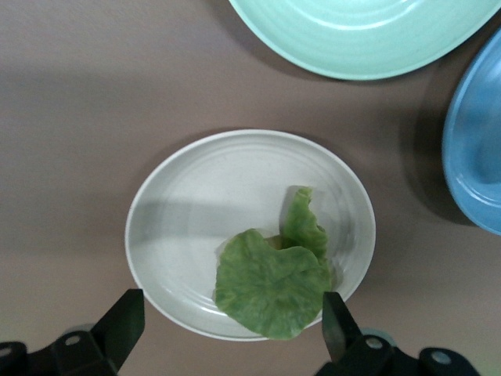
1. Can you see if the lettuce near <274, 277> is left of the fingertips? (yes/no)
No
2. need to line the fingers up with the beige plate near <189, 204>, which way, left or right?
left
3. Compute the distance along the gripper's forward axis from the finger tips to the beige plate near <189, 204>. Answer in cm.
8.4
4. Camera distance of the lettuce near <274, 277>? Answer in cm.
26.3
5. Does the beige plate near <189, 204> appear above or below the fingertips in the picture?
Above
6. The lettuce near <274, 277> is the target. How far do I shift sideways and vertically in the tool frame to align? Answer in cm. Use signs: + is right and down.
[2.9, 2.1]
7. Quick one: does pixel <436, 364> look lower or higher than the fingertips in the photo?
Lower
